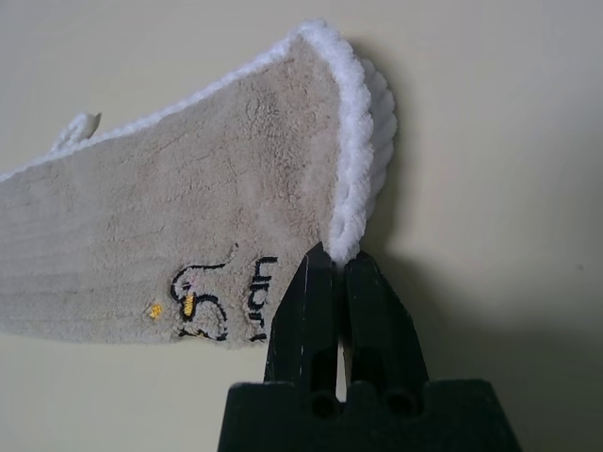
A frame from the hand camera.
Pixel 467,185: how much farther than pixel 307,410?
About 4.6 cm.
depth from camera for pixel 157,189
I'd say 17.0 cm.
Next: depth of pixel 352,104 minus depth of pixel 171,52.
Looks like -9.8 cm.
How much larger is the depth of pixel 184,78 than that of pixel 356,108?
by 8.3 cm
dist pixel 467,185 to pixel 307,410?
Close to 8.0 cm.
